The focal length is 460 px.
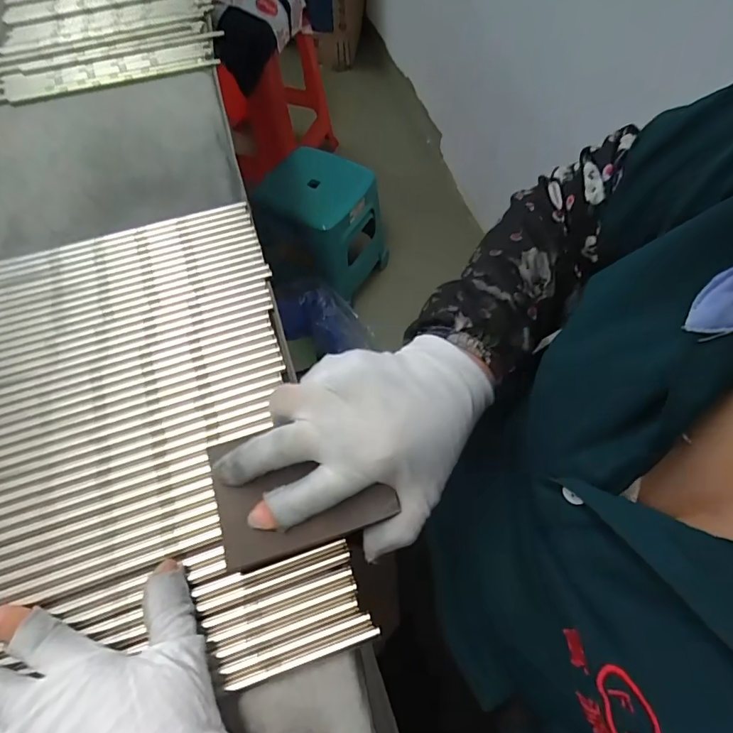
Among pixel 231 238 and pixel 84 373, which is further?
pixel 231 238

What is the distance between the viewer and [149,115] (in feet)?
1.57

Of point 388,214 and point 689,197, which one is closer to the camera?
point 689,197

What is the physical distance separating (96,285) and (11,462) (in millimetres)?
146

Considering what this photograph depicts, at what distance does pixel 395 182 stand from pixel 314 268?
540mm

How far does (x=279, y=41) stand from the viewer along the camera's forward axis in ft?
3.98

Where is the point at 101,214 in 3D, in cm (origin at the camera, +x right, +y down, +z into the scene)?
(-23.5, -13.5, 40.9)

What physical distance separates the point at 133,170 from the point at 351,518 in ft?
1.27

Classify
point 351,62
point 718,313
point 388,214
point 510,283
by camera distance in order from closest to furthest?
point 718,313
point 510,283
point 388,214
point 351,62

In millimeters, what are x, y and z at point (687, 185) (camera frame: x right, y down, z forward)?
(151, -85, 218)

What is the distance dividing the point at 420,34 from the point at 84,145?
25.54 inches

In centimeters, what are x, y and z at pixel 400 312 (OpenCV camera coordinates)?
(11.4, -17.8, 153.2)

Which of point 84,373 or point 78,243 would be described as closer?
point 84,373

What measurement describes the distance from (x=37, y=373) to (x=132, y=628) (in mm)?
192

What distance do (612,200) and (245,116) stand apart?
55.09 inches

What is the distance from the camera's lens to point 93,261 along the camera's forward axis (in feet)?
1.24

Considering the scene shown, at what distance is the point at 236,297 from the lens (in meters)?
0.36

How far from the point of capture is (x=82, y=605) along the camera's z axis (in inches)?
9.93

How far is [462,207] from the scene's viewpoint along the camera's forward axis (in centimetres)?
152.8

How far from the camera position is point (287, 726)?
230 millimetres

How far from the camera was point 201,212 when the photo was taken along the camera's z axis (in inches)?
15.87

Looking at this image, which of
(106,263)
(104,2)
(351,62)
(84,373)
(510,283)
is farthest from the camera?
(351,62)

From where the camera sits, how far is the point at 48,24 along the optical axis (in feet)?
1.80
